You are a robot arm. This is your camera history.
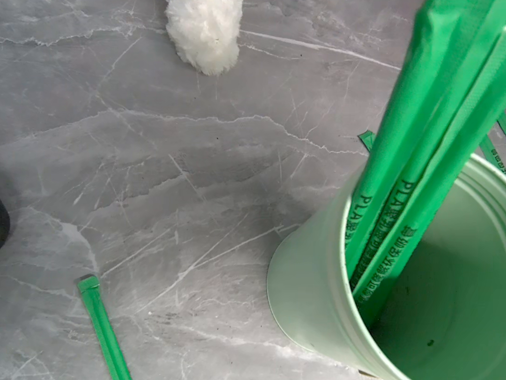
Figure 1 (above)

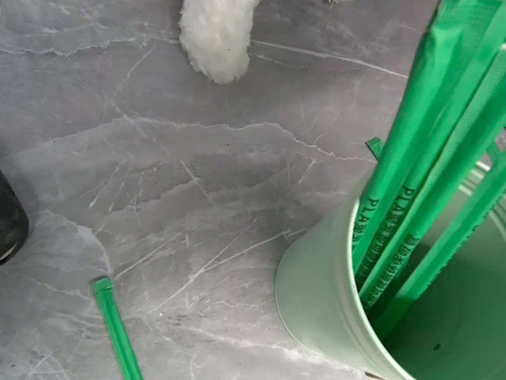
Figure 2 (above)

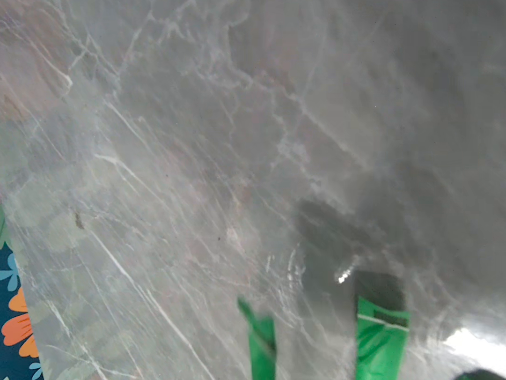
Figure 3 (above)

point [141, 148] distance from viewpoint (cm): 12.4
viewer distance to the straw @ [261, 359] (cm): 12.1
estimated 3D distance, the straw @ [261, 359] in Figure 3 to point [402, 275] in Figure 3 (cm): 6.8
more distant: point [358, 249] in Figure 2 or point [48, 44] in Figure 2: point [48, 44] in Figure 2
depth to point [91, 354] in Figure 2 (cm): 23.7
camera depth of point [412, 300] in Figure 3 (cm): 8.3
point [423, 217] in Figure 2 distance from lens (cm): 13.3
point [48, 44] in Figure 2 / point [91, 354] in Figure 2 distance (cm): 27.0
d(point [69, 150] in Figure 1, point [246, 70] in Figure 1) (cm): 17.6
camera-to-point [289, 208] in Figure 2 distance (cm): 29.4
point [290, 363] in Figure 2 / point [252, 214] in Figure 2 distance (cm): 12.4
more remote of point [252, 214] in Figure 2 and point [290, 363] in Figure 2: point [252, 214] in Figure 2
